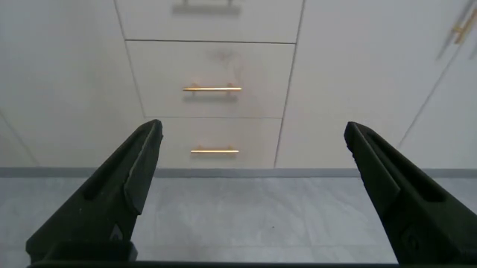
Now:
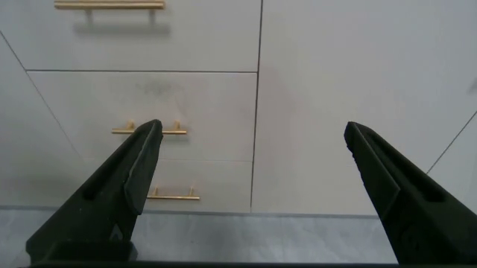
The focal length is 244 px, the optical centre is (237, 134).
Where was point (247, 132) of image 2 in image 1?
[280, 91]
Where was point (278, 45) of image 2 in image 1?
[310, 22]
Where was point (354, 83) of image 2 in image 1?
[358, 50]
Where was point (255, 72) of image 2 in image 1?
[294, 43]
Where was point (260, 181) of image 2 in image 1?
[284, 136]
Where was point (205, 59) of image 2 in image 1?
[260, 32]
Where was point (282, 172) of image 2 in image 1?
[302, 127]
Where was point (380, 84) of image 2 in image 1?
[375, 51]
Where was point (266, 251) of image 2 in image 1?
[286, 199]
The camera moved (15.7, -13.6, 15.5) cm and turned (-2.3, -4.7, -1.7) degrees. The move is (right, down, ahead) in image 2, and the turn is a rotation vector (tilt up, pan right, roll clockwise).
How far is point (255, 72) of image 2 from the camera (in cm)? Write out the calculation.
In image 1: (294, 43)
Lens distortion: small
Without the rotation = (294, 43) rotated by (2.3, 4.7, 1.7) degrees = (320, 31)
Shift in x = 320 - 255 = 65 px
Pixels from centre = 320 - 237 = 83 px
Depth = (focal length * move right - pixels from centre * move ahead) / shift = (244 * 15.7 - 83 * 15.5) / 65 = (3830.8 - 1286.5) / 65 = 2544.3 / 65 = 39.1 cm
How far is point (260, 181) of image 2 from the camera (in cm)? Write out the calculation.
In image 1: (284, 136)
Lens distortion: small
Without the rotation = (284, 136) rotated by (2.3, 4.7, 1.7) degrees = (305, 128)
Shift in y = 128 - 181 = -53 px
Pixels from centre = 128 - 134 = -6 px
Depth = (focal length * move down - pixels from centre * move ahead) / shift = (244 * (-13.6) - (-6) * 15.5) / (-53) = (-3318.4 - (-93)) / (-53) = -3225.4 / (-53) = 60.9 cm
